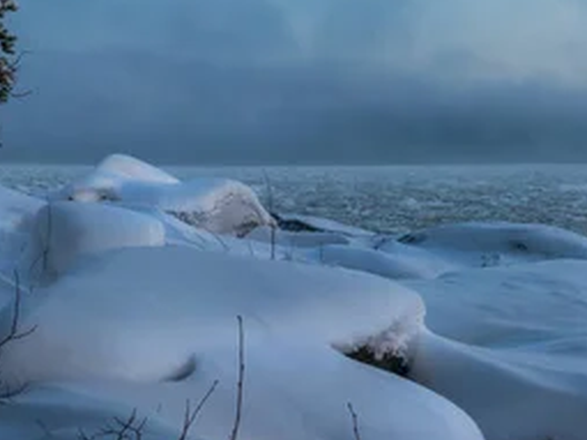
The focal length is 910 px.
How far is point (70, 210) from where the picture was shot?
1235 cm

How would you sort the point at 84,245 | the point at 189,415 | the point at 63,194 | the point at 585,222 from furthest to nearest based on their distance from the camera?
1. the point at 585,222
2. the point at 63,194
3. the point at 84,245
4. the point at 189,415

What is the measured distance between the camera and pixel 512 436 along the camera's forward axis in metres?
8.61

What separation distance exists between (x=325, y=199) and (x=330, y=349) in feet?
172

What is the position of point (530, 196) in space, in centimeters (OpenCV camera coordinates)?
(1781, -171, 6683)

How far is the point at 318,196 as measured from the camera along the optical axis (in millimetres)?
64098

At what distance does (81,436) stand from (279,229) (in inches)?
884

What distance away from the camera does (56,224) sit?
481 inches

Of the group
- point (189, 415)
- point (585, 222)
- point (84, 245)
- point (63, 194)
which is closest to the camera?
point (189, 415)

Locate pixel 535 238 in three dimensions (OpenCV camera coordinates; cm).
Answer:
(596, 46, 2196)

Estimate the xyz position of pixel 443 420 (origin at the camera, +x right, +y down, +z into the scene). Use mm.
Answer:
(1153, 1538, 6937)

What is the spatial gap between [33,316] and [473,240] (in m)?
17.5

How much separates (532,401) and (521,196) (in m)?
59.6

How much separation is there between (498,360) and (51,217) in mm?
6162

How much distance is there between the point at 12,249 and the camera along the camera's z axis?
1242 cm

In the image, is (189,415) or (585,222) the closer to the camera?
(189,415)

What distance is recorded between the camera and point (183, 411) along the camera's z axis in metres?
6.13

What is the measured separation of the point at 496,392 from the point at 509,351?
186 centimetres

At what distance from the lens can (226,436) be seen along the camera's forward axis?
19.8 ft

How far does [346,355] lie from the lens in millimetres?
8368

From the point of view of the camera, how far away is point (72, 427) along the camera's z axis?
544 cm

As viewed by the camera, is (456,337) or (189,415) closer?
(189,415)

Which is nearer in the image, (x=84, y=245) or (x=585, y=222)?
(x=84, y=245)
